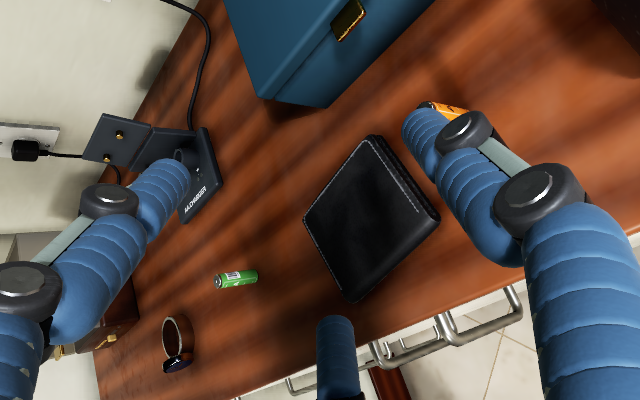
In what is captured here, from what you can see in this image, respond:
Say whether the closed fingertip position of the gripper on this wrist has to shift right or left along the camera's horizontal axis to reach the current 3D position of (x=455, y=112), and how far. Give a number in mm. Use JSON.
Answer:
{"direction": "right", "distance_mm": 91}

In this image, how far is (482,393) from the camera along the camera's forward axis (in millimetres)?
1239

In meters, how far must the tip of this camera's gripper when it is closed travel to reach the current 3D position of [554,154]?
0.186

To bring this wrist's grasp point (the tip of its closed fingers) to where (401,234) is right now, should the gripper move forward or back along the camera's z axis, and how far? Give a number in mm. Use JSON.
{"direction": "forward", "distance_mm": 173}

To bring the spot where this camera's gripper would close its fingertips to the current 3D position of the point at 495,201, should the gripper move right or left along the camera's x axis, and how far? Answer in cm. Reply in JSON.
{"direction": "right", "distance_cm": 3.7}

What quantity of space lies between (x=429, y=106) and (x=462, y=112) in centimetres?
3.4

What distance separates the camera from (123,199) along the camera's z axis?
0.414 feet

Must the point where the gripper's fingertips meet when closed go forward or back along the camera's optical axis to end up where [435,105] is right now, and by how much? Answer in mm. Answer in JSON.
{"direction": "forward", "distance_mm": 119}

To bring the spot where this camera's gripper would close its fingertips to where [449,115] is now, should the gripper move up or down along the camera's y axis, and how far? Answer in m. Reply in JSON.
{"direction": "up", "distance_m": 0.065}

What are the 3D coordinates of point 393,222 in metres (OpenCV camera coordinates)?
(0.055, 0.017, 0.345)

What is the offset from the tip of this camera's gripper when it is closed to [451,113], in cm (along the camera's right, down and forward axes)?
(8.8, -6.6, 12.9)

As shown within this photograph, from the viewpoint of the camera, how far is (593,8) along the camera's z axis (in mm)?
261

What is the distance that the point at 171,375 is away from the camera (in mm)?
669

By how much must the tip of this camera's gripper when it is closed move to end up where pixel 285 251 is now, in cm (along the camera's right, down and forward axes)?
(-3.1, 4.1, 30.3)

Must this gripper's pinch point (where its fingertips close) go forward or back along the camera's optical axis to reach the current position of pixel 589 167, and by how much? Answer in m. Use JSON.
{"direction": "forward", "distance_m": 0.097}

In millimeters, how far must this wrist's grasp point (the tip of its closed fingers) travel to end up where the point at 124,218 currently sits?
66

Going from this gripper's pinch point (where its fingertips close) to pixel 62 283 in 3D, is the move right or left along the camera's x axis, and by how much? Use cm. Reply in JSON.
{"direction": "left", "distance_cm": 4.8}

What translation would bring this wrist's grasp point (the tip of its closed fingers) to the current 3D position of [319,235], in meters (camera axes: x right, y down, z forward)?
(0.004, 0.020, 0.239)
